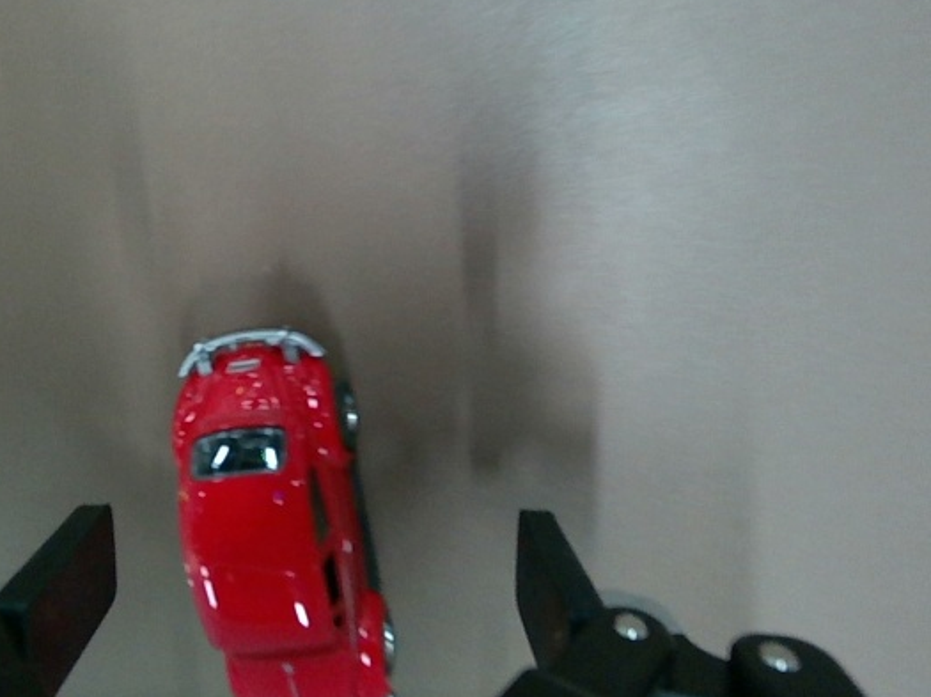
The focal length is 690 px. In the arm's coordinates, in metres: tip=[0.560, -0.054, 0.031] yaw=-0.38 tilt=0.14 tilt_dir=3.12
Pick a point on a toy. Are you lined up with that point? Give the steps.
Toy: at (282, 571)
Where the gripper would land: (322, 527)
Gap right in the picture ≈ -0.005 m
Gap up in the picture ≈ 0.001 m
Picture right, in the arm's axes = (cos(yaw), sin(yaw)) = (cos(-0.38), sin(-0.38)) = (0.929, -0.371)
Picture up, in the arm's axes = (-sin(yaw), cos(yaw)) = (0.371, 0.929)
Move = gap right · picture right + gap up · picture up = -0.005 · (0.929, -0.371) + 0.001 · (0.371, 0.929) = (-0.004, 0.003) m
Goal = tip + move = (0.560, -0.054) + (-0.004, 0.003) = (0.556, -0.051) m
Length of the move = √((-0.004)² + 0.003²) = 0.005 m
Lined up (within 0.02 m)? 0.005 < 0.02, so yes
